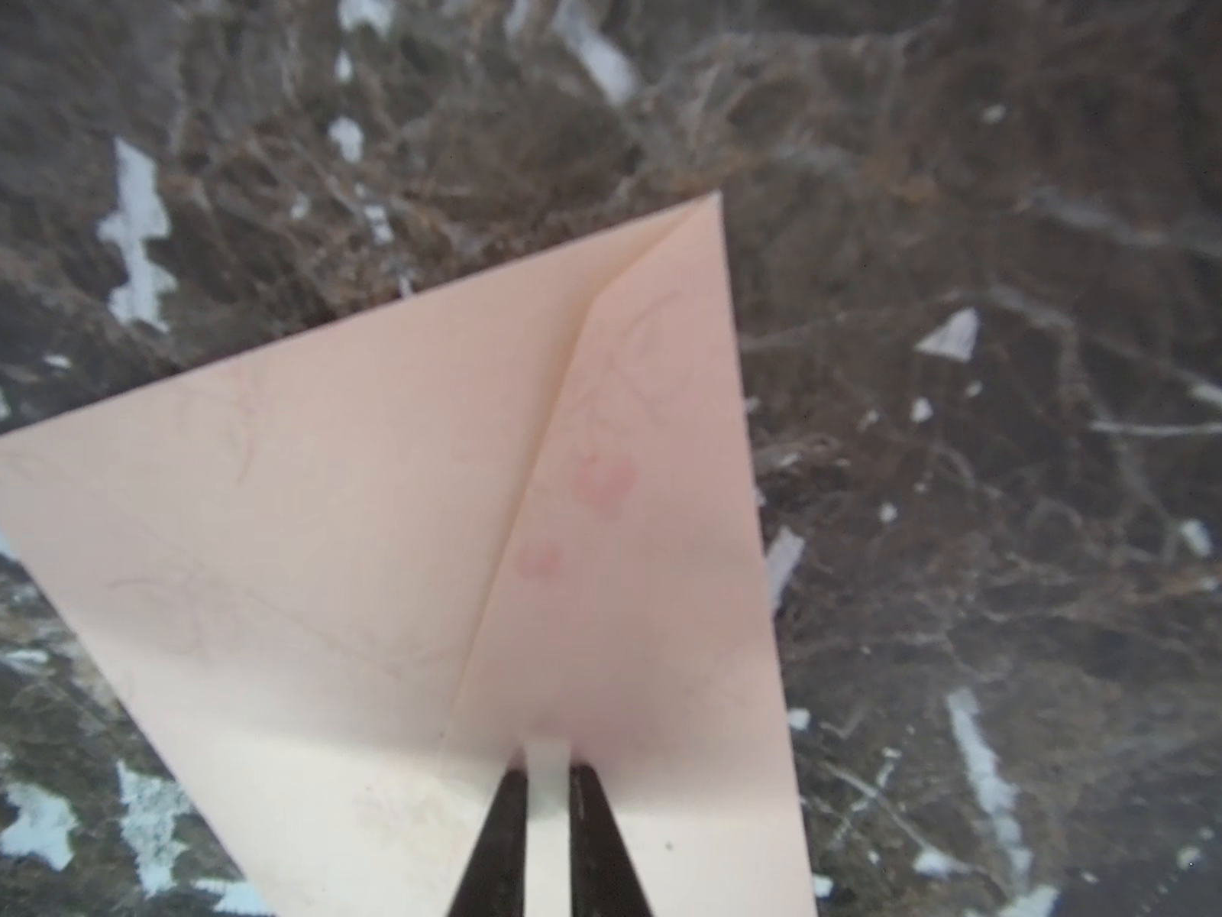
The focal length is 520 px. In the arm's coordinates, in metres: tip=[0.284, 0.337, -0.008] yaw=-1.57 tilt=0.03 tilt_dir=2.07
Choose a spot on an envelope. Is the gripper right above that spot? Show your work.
Envelope: at (392, 549)
Going straight down, the gripper lands at: (537, 753)
Offset right in the picture: about -0.022 m
Offset up in the picture: about 0.041 m
Picture right, in the arm's axes = (cos(yaw), sin(yaw)) = (cos(-1.57), sin(-1.57)) = (0.001, -1.000)
Picture up, in the arm's axes = (-sin(yaw), cos(yaw)) = (1.000, 0.001)
Move = offset right * picture right + offset up * picture up = -0.022 * (0.001, -1.000) + 0.041 * (1.000, 0.001) = (0.041, 0.022) m
Target = tip + move = (0.284, 0.337) + (0.041, 0.022) = (0.325, 0.359) m
Length of the move = sqrt(0.041^2 + 0.022^2) = 0.047 m
Lined up (within 0.02 m)? 0.047 >= 0.02, so no
